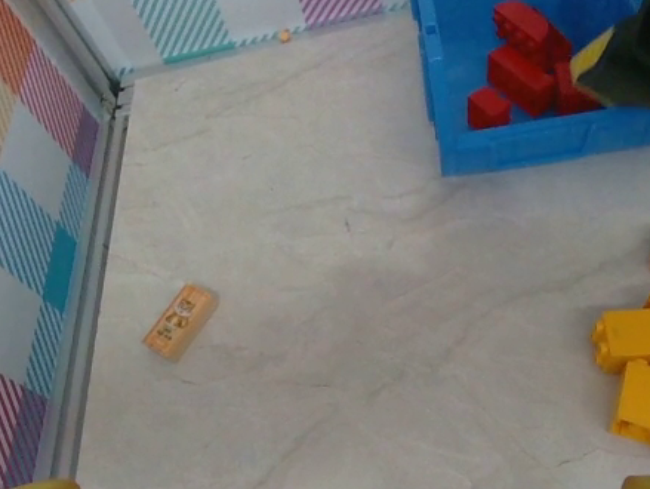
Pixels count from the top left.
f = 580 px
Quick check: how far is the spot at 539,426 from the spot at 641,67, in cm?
22.3 cm
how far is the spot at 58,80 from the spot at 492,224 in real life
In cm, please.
48.8 cm
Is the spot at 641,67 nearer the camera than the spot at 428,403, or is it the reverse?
the spot at 641,67
